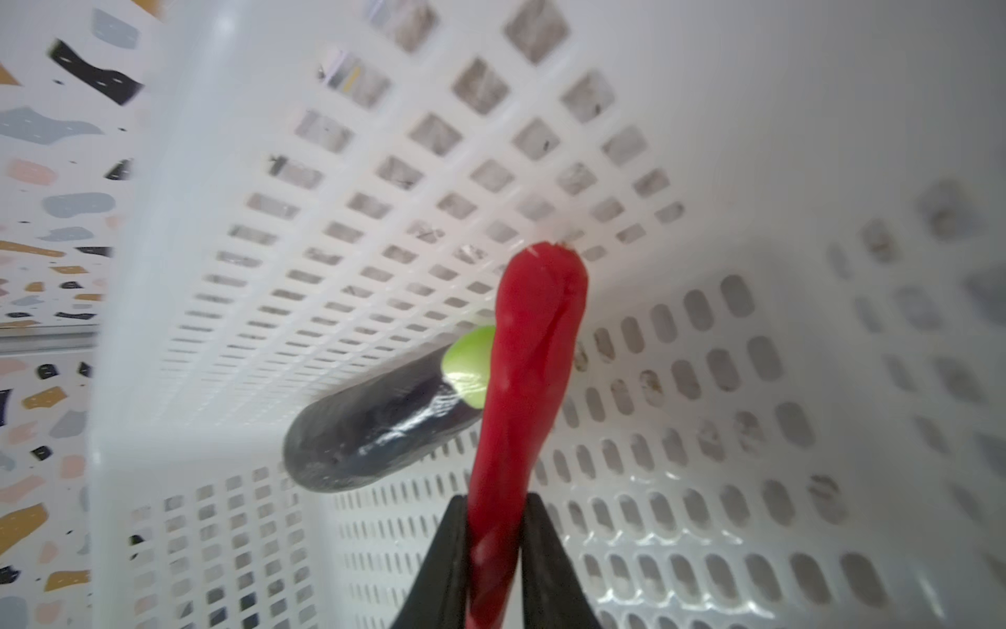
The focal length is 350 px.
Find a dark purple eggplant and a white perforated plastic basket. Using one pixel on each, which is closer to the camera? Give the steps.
Dark purple eggplant: pixel (379, 424), depth ~ 13.2 cm
White perforated plastic basket: pixel (693, 446), depth ~ 10.3 cm
Compare the depths: 10.3 < 13.2
Closer to the camera: white perforated plastic basket
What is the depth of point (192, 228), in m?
0.073
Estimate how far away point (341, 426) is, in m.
0.144
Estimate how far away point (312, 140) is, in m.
0.061
